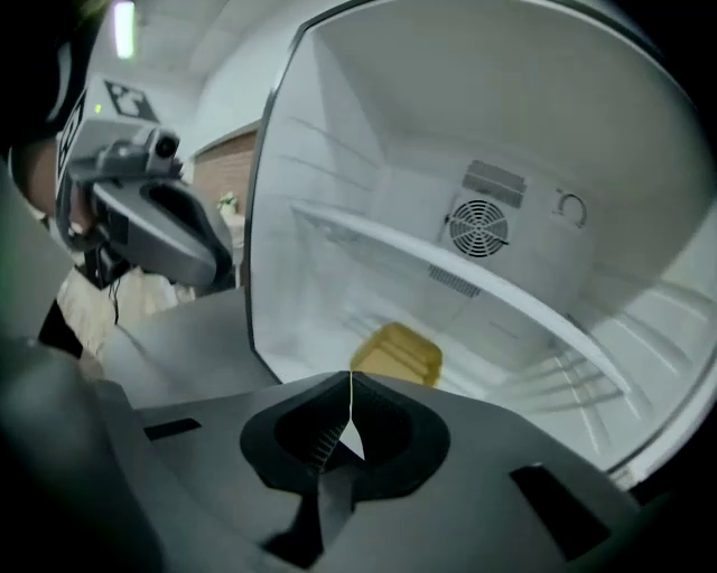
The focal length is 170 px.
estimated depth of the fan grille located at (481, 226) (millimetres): 205
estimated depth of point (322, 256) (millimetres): 249
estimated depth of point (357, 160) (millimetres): 212
